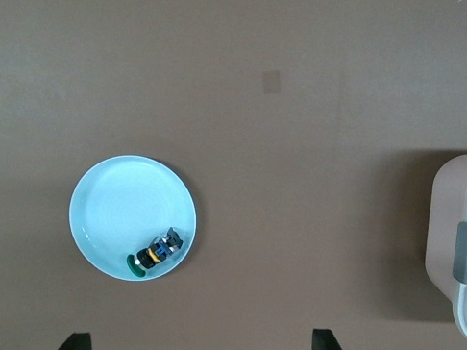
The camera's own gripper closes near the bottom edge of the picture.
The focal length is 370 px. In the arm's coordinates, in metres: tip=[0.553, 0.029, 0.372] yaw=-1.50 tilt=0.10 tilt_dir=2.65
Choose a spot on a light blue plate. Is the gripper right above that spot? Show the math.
Light blue plate: pixel (130, 198)
Where the gripper would land: (235, 193)
Gap right in the image ≈ -0.154 m
Gap up in the image ≈ -0.003 m
Image right, in the arm's axes = (cos(yaw), sin(yaw)) = (cos(-1.50), sin(-1.50)) = (0.071, -0.997)
Image up, in the arm's axes = (-sin(yaw), cos(yaw)) = (0.997, 0.071)
Move = gap right × image right + gap up × image up = -0.154 × (0.071, -0.997) + (-0.003) × (0.997, 0.071) = (-0.014, 0.153) m
Target = tip + move = (0.553, 0.029) + (-0.014, 0.153) = (0.539, 0.182) m
Length of the move = √((-0.014)² + 0.153²) = 0.154 m
Lined up (within 0.02 m)? 0.154 ≥ 0.02, so no
